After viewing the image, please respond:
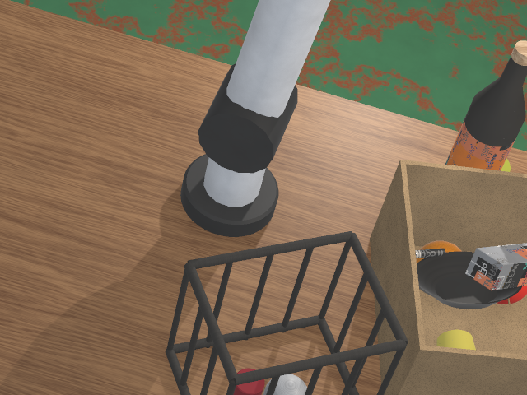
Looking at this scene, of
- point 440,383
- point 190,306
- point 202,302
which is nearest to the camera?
point 202,302

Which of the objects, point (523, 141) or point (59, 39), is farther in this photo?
point (523, 141)

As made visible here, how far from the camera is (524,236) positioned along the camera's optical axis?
6.209ft

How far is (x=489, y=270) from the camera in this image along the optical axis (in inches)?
65.06

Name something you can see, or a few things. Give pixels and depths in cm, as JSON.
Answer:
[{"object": "plate", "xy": [455, 284], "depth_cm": 177.0}]

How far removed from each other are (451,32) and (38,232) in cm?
169.7

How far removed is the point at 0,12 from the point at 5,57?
0.316ft

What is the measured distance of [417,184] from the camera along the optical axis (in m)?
1.804

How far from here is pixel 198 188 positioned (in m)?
1.859

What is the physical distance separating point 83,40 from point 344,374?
0.682 metres

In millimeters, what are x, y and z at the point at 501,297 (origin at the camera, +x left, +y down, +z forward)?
(-305, 128, 1725)

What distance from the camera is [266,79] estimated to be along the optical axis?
5.443 ft

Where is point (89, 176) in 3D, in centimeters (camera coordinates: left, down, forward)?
(24.4, -2.9, 188.4)

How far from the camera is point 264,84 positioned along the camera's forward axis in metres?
1.666

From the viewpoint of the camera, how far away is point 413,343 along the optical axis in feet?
5.290

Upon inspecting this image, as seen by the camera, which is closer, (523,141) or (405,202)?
(405,202)

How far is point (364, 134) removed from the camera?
6.673 feet

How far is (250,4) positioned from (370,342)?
5.516 feet
